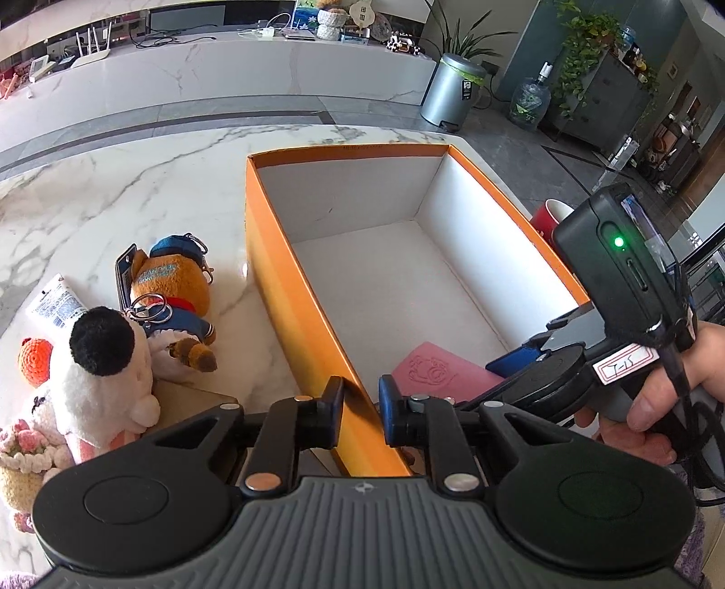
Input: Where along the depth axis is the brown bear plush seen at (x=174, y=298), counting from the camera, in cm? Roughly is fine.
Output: About 22 cm.
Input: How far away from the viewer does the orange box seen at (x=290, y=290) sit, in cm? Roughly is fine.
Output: About 19 cm.
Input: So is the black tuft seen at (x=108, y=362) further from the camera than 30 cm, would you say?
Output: Nope.
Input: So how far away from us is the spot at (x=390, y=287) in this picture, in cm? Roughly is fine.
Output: About 34 cm.
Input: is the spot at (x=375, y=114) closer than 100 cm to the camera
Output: Nope.
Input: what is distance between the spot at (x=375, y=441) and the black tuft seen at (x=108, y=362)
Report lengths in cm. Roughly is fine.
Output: About 13 cm.
